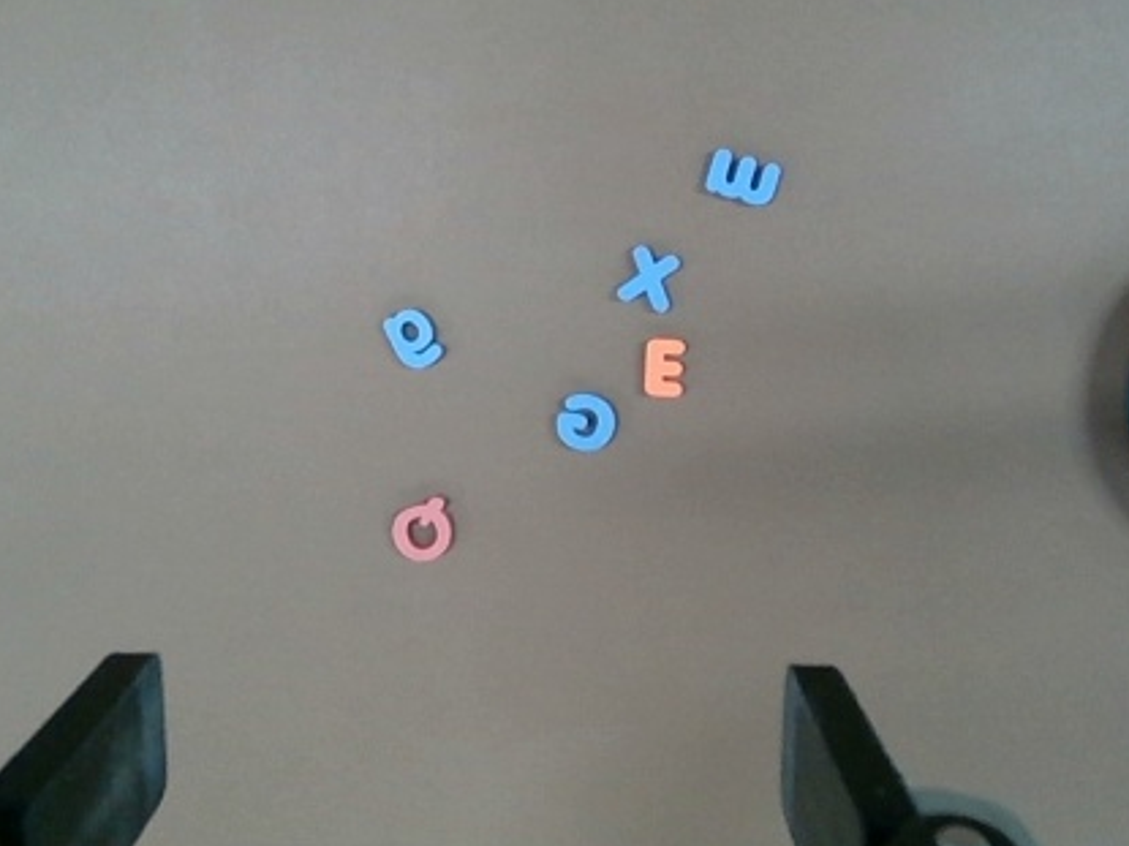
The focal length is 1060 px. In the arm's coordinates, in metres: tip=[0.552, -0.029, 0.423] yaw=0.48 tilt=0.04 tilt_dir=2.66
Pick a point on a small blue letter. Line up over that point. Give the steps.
Small blue letter: at (409, 330)
Where the gripper would land: (544, 387)
Error right in the picture ≈ -0.075 m
Error up in the picture ≈ 0.033 m
Picture right, in the arm's axes = (cos(yaw), sin(yaw)) = (cos(0.48), sin(0.48)) = (0.887, 0.462)
Picture up, in the arm's axes = (-sin(yaw), cos(yaw)) = (-0.462, 0.887)
Move = error right · picture right + error up · picture up = -0.075 · (0.887, 0.462) + 0.033 · (-0.462, 0.887) = (-0.082, -0.005) m
Goal = tip + move = (0.552, -0.029) + (-0.082, -0.005) = (0.470, -0.034) m
Length of the move = √((-0.082)² + (-0.005)²) = 0.082 m
Lined up already (within 0.02 m)? 0.082 ≥ 0.02, so no
